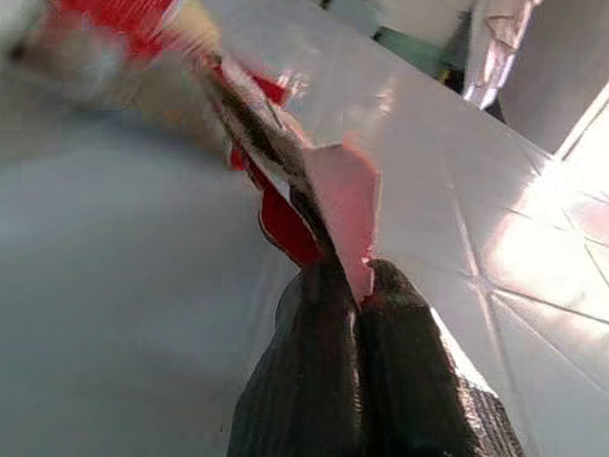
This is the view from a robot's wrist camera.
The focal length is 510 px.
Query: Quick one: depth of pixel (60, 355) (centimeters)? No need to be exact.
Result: About 11 centimeters.
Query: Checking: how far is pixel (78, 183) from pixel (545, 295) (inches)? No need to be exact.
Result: I get 8 inches.
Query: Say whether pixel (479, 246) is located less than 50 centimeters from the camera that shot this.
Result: Yes.
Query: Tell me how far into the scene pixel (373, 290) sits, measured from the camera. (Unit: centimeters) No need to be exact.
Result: Its depth is about 8 centimeters.
